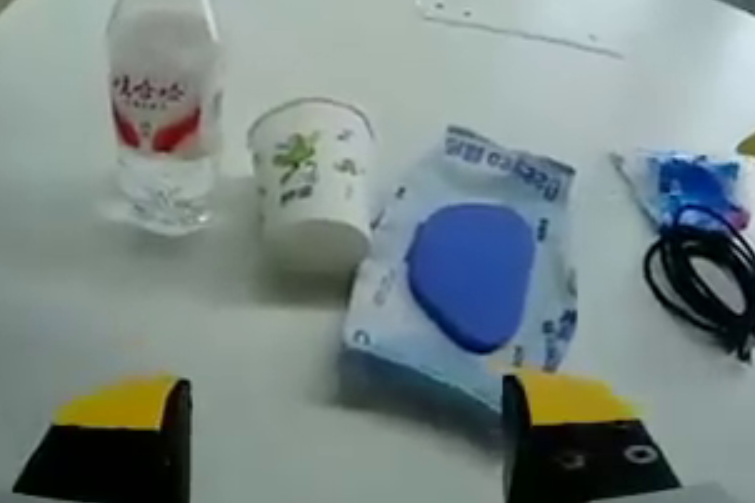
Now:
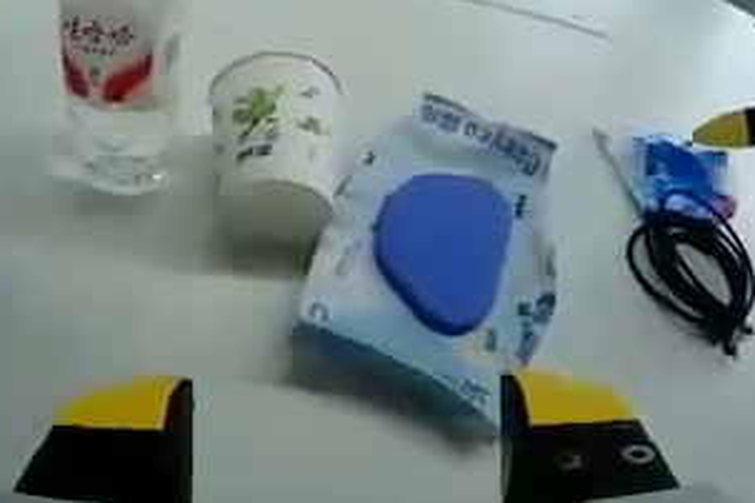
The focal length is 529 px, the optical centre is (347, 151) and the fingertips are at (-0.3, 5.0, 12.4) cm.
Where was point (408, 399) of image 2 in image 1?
[445, 414]
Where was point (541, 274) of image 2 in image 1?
[563, 293]
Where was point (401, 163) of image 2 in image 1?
[429, 195]
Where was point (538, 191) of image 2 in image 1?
[559, 215]
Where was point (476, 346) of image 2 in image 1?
[504, 363]
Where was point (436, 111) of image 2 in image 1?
[460, 143]
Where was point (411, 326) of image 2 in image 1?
[445, 347]
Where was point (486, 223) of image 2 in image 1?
[510, 248]
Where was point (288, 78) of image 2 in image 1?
[324, 123]
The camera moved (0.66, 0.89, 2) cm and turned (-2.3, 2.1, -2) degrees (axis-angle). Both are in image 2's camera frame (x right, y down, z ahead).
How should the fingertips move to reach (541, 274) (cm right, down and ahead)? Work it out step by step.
In image 1: (563, 293)
Lens distortion: too large to triangulate
Depth by eye ≈ 27.8 cm
Right of the camera ≈ 10.9 cm
Down from the camera ≈ 6.9 cm
Offset = (right, down, depth) - fingertips = (10.9, 6.9, 27.8) - (-0.3, 5.0, 12.4) = (11.2, 1.9, 15.4) cm
Would the fingertips close on that exact spot? no
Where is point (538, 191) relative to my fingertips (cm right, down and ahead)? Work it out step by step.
In image 1: (559, 215)
Lens distortion: small
With the camera's turn undone = (559, 215) rotated by (2.3, -2.1, 2) degrees = (534, 200)
Parallax in y = 200 - 191 = 9 px, too small to triangulate
Depth by eye ≈ 32.5 cm
Right of the camera ≈ 12.4 cm
Down from the camera ≈ 2.6 cm
Offset = (right, down, depth) - fingertips = (12.4, 2.6, 32.5) - (-0.3, 5.0, 12.4) = (12.7, -2.4, 20.1) cm
Would the fingertips close on that exact spot? no
